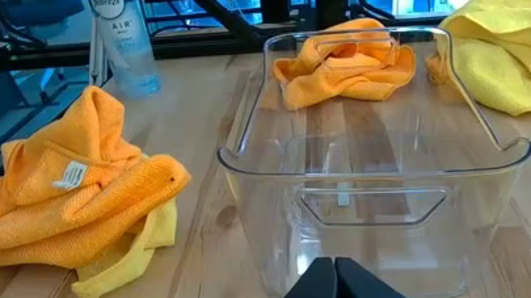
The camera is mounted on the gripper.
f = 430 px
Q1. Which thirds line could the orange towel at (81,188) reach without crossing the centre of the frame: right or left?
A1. left

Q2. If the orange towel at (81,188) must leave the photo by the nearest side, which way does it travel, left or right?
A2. left

